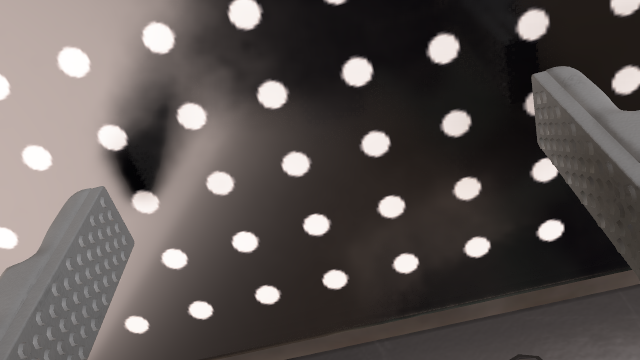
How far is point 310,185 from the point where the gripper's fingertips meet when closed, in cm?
1.8

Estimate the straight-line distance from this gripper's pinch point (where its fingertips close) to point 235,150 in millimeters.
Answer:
26

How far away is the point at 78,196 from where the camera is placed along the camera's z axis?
15.0 centimetres

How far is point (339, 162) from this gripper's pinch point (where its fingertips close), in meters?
0.015

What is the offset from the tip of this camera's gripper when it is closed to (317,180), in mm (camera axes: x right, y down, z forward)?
(0, 4, 16)

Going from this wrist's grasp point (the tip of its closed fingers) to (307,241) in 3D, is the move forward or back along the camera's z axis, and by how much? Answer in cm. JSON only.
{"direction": "forward", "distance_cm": 2.7}

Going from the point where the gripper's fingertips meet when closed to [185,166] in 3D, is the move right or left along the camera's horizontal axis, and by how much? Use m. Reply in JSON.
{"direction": "left", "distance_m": 0.038}

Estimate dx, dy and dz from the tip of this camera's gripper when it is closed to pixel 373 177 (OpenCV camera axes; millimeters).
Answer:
(16, 3, 16)

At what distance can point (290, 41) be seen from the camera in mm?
148

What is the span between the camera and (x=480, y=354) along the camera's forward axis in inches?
2.38

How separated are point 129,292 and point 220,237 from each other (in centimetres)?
3.8

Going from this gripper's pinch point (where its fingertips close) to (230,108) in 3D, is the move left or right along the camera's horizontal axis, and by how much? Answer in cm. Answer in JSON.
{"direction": "left", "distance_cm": 2.4}

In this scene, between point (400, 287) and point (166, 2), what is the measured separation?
0.111 m

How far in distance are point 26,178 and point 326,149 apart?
8.5cm

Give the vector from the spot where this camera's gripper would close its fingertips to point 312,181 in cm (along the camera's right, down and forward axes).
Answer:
(-0.2, 0.5, 1.6)

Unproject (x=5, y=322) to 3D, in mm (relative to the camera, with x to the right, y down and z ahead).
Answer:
(-60, 27, 111)

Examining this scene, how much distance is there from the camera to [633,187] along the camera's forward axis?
9.8cm

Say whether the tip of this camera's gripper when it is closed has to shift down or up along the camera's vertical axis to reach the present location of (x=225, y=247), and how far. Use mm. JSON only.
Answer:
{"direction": "down", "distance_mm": 25}

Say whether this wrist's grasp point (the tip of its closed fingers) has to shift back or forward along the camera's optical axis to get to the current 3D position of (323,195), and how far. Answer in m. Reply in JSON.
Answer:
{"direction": "forward", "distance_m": 0.019}

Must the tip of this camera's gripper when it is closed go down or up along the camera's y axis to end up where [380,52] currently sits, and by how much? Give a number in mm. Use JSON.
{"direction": "up", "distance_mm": 28}
